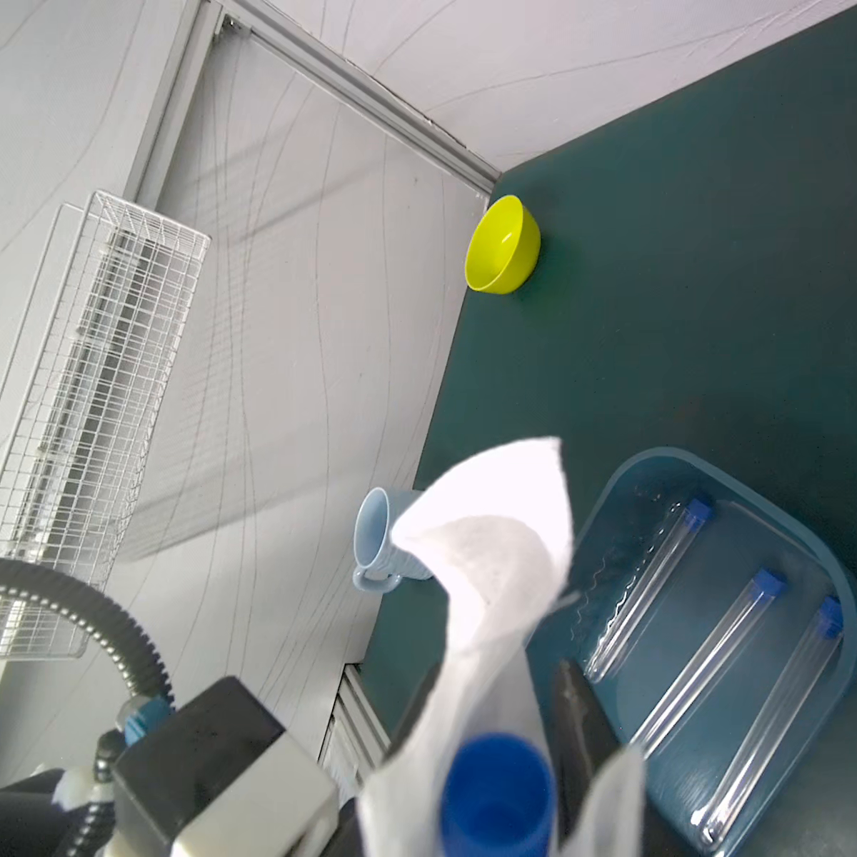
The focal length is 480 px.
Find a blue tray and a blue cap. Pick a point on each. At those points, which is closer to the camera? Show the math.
Blue tray: at (753, 537), depth ≈ 31.3 cm
Blue cap: at (490, 801), depth ≈ 6.4 cm
Depths: 6.4 < 31.3
Closer to the camera: blue cap
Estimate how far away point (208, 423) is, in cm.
58.2
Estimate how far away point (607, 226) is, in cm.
51.0
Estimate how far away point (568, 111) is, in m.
0.57
